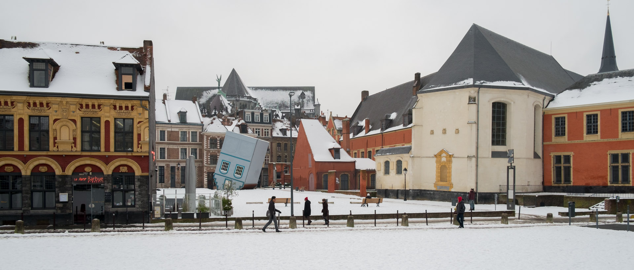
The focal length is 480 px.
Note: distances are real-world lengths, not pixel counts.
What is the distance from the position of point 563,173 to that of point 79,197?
35.1 meters

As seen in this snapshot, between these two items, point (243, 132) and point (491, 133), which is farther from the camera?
point (243, 132)

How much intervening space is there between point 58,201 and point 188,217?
255 inches

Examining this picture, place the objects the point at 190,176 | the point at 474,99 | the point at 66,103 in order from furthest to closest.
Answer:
the point at 474,99
the point at 190,176
the point at 66,103

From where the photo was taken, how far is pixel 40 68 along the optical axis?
24.6 metres

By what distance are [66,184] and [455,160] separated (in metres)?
28.4

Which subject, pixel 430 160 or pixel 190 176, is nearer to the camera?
pixel 190 176

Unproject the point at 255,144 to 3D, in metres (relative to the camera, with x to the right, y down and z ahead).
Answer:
(-7.16, 1.08, 55.66)

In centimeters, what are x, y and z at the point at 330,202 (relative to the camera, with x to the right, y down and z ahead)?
(104, 521, 3722)

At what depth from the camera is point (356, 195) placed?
4797 centimetres

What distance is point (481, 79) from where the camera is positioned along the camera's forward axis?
38.7m

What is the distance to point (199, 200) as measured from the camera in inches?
1073

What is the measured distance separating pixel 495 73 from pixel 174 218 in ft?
90.9

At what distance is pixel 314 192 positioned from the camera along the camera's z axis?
53500 millimetres

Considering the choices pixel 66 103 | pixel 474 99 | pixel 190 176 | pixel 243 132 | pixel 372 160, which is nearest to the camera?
pixel 66 103

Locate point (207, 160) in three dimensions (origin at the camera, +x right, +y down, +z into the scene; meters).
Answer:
(-15.64, 3.62, 68.19)

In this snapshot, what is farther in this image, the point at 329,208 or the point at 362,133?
the point at 362,133

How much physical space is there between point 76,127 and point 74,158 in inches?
62.9

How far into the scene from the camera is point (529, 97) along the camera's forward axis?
39094 millimetres

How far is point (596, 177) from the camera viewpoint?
120ft

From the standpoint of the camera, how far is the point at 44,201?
2428 cm

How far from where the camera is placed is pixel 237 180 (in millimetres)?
56375

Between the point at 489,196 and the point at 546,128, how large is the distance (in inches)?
317
